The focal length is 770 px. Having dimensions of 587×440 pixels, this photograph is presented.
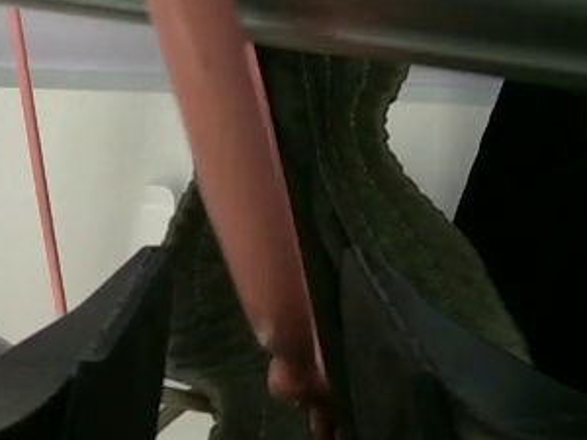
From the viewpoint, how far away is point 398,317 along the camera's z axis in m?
0.10

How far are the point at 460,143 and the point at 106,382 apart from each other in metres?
0.56

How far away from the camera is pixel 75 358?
9.0cm

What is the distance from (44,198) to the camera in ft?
2.03

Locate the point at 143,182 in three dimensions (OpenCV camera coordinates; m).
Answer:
(-0.123, -0.031, 0.626)

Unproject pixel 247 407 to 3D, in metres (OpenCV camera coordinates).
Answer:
(-0.012, 0.048, 0.201)

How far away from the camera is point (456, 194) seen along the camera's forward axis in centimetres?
59.6

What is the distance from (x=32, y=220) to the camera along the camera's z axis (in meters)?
0.62

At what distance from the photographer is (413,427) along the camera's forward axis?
0.251ft

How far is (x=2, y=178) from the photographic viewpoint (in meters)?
0.64

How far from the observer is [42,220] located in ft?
2.02

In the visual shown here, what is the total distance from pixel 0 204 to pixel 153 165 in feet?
0.43
